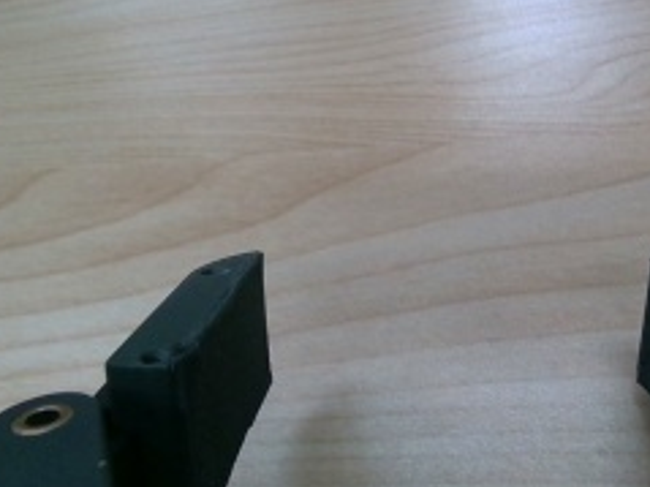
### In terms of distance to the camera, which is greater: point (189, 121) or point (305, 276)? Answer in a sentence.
Of point (189, 121) and point (305, 276), the one with the larger depth is point (189, 121).

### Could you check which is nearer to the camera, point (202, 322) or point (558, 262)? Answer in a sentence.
In this photo, of point (202, 322) and point (558, 262), the one closer to the camera is point (202, 322).

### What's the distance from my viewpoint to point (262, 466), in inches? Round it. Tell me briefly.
The camera is separated from point (262, 466) by 4 inches.

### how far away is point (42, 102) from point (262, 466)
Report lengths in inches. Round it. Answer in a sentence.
Measured in 3D, the distance from point (262, 466) to point (42, 102) is 6 inches.

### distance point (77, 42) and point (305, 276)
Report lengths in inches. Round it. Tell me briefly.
The distance of point (77, 42) from point (305, 276) is about 5 inches.

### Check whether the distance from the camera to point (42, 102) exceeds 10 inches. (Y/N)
N

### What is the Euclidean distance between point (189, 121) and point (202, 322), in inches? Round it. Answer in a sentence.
In the real scene, point (189, 121) and point (202, 322) are separated by 4 inches, point to point.

